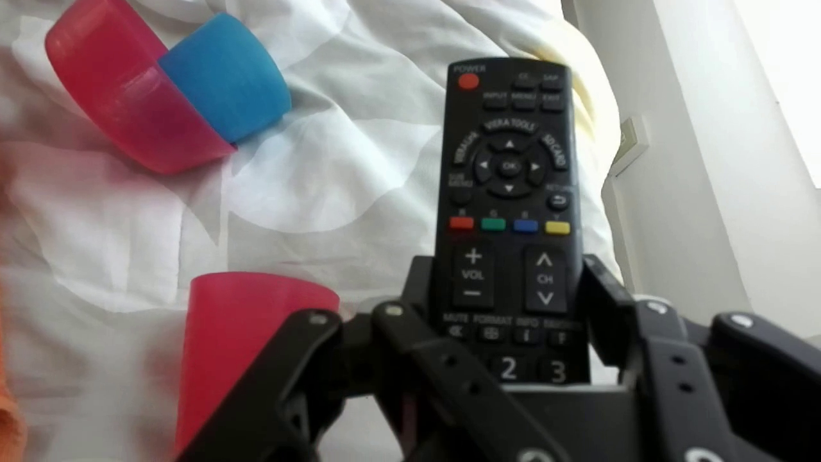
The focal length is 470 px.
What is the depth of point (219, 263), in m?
0.289
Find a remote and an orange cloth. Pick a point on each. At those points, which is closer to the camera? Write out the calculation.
Remote: at (508, 220), depth: about 15.2 cm
Orange cloth: at (13, 425), depth: about 21.1 cm
Compare the depths: 15.2 < 21.1
Closer to the camera: remote
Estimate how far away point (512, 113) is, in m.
0.165
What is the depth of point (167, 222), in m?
0.295
